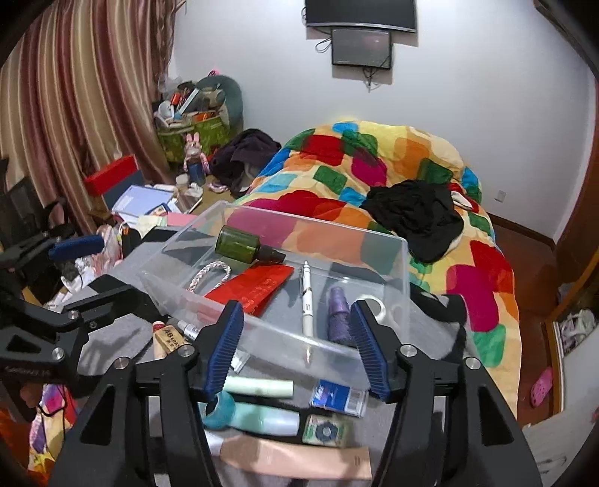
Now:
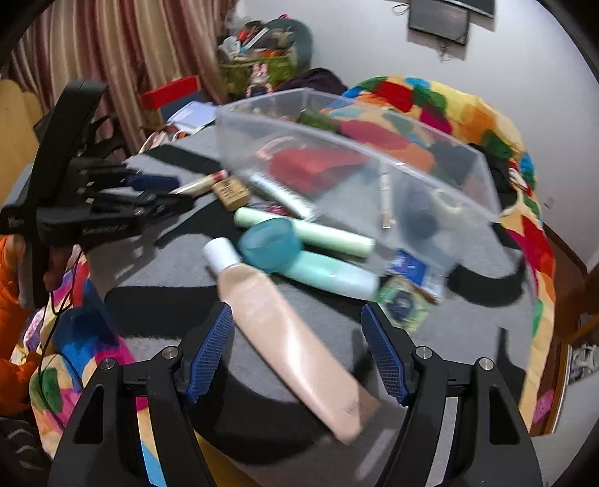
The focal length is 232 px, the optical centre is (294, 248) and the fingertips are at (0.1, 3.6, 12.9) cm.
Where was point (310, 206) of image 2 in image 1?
[238, 353]
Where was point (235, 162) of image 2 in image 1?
[169, 304]
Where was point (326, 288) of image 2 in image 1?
[258, 433]
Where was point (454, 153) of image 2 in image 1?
[378, 249]
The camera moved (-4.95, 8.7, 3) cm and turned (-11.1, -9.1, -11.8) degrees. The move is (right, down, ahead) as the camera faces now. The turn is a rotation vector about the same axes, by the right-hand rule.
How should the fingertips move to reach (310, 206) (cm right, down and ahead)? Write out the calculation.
In image 1: (238, 353)
Lens distortion: too large to triangulate
Depth ≈ 19.6 cm
Right of the camera = (x − centre x) × depth ÷ focal length = (310 − 294) × 19.6 ÷ 232 = 1.4 cm
Down from the camera = (y − centre y) × depth ÷ focal length = (206 − 248) × 19.6 ÷ 232 = -3.5 cm
Offset = (right, down, depth) − fingertips = (1.4, -3.5, 19.6) − (0.1, 3.6, 12.9) = (1.3, -7.1, 6.7) cm
Would the fingertips close on that exact spot? no
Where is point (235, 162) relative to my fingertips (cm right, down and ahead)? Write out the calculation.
In image 1: (169, 304)
Lens distortion: too large to triangulate
Depth ≈ 22.4 cm
Right of the camera ≈ -6.1 cm
Down from the camera ≈ -9.0 cm
Offset = (right, down, depth) − fingertips = (-6.1, -9.0, 22.4) − (0.1, 3.6, 12.9) = (-6.2, -12.6, 9.5) cm
Would the fingertips close on that exact spot? no
